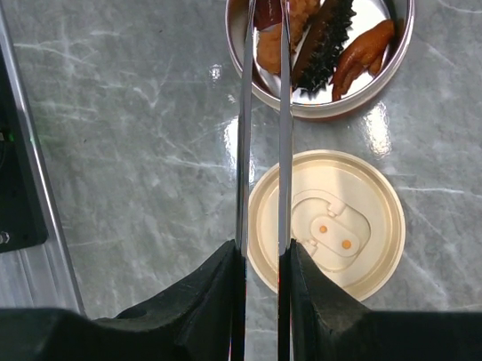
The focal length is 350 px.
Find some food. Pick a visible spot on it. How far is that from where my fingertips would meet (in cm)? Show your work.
Where the fingertips would meet: pixel (262, 249), depth: about 14.9 cm
Food: pixel (362, 56), depth: about 23.0 cm
Ahead = object depth - fingertip depth = 23.0 - 14.9 = 8.1 cm
Right of the fingertips: about 6.3 cm
Down from the fingertips: about -11.7 cm
Distance = sqrt(ahead^2 + right^2 + down^2) = sqrt(8.1^2 + 6.3^2 + (-11.7)^2) = 15.6 cm
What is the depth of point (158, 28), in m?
0.281
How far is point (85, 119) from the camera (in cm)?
30.3
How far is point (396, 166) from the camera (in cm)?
25.7
